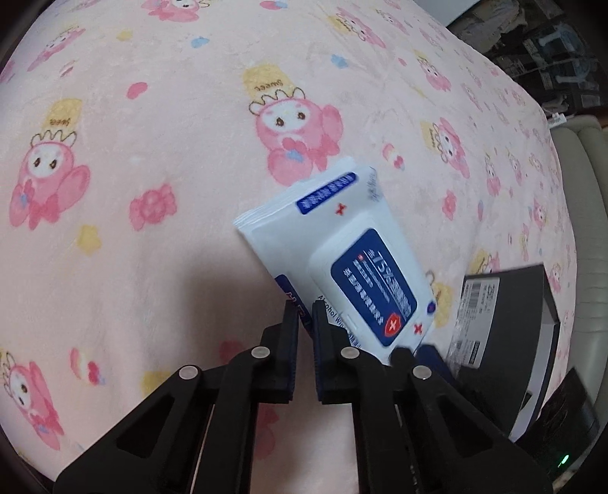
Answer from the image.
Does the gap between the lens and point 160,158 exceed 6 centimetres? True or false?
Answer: True
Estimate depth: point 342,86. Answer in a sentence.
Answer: The scene depth at point 342,86 is 17.4 centimetres.
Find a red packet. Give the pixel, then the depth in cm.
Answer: I don't see a red packet.
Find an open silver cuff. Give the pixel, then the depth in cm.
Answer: I can't answer that: there isn't an open silver cuff in the photo.
